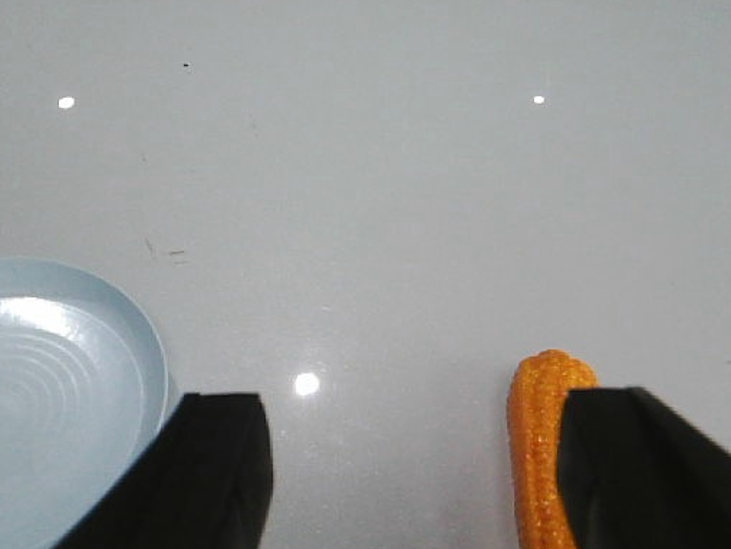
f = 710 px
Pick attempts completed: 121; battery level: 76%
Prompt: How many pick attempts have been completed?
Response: 121 pick attempts

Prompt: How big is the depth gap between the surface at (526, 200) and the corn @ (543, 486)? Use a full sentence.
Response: The additional distance from the camera to the surface at (526, 200), beyond the corn @ (543, 486), is 6.5 in.

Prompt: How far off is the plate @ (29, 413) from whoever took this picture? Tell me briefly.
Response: The plate @ (29, 413) lies at roughly 16.3 in from the camera.

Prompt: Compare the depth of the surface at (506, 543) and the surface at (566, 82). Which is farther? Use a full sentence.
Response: Of the pair the surface at (506, 543) and the surface at (566, 82), the one farther out is the surface at (566, 82).

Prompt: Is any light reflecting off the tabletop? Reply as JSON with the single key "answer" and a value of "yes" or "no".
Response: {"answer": "yes"}

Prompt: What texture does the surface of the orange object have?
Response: Bumpy, with small kernel-like bumps

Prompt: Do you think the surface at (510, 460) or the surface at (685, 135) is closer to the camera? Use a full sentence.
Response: Depth-wise, of the surface at (510, 460) and the surface at (685, 135), the nearer is the surface at (510, 460).

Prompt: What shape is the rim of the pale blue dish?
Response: The dish has a round, curved rim.

